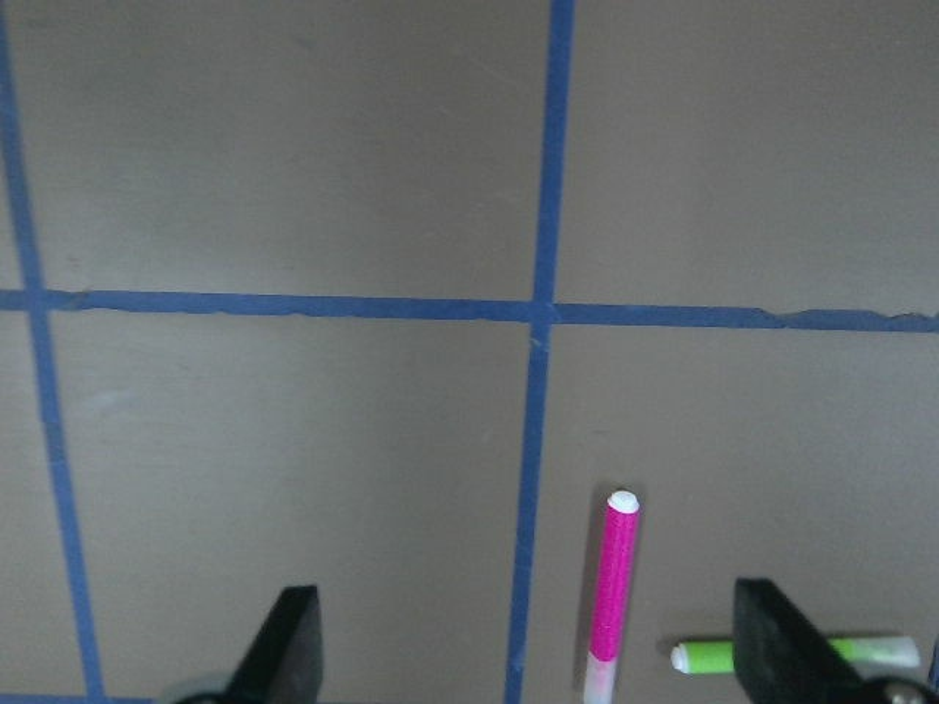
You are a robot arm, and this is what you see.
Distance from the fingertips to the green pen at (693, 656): 24.7 cm.
